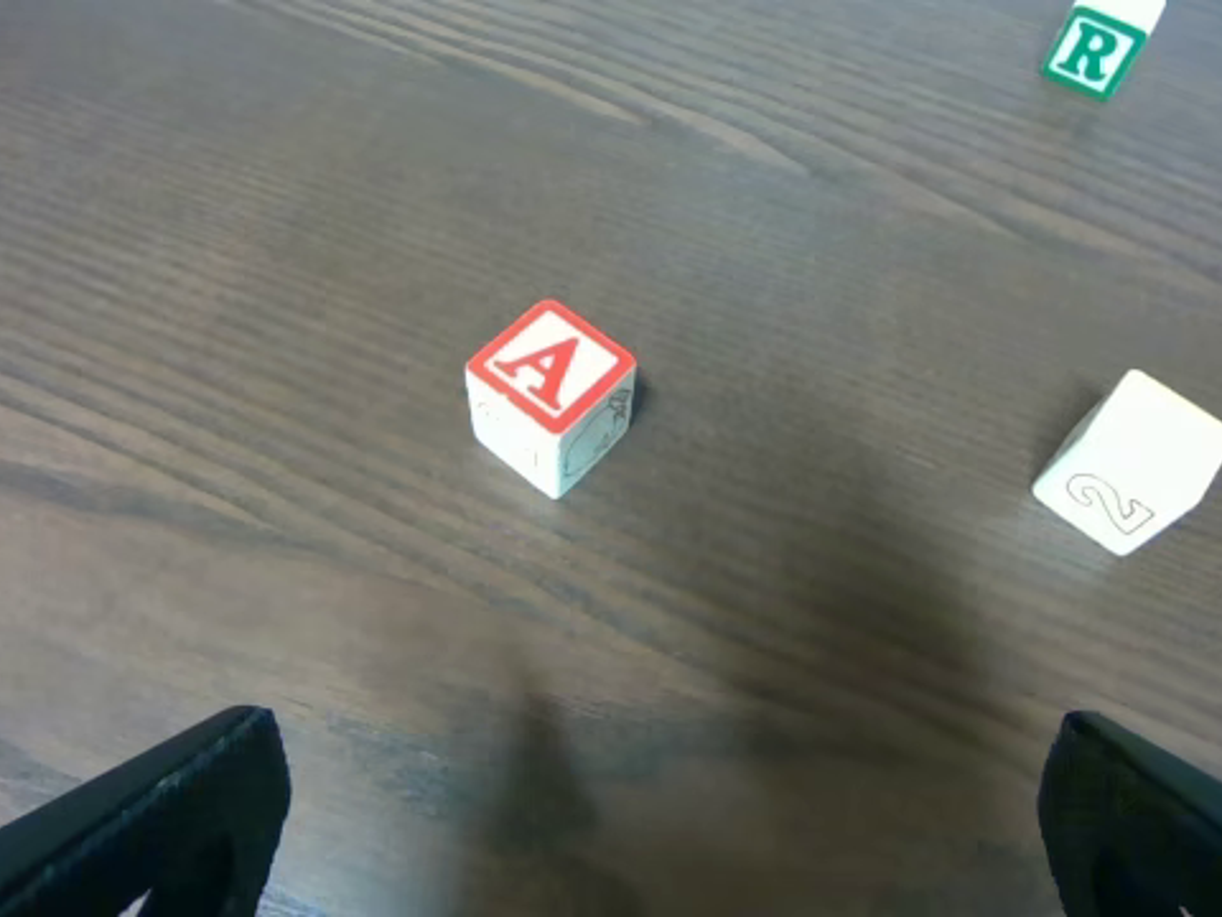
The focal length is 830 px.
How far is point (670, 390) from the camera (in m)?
0.233
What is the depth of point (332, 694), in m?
0.182
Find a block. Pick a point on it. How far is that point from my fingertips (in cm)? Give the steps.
Where the fingertips would meet: pixel (649, 753), depth ≈ 9.5 cm
Block: pixel (1129, 472), depth ≈ 20.1 cm
Ahead = object depth - fingertip depth = 20.1 - 9.5 = 10.6 cm
Right of the fingertips ≈ 11.6 cm
Down from the fingertips ≈ -3.1 cm
Distance = √(ahead² + right² + down²) = √(10.6² + 11.6² + (-3.1)²) = 16.0 cm
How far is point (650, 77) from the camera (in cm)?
30.5
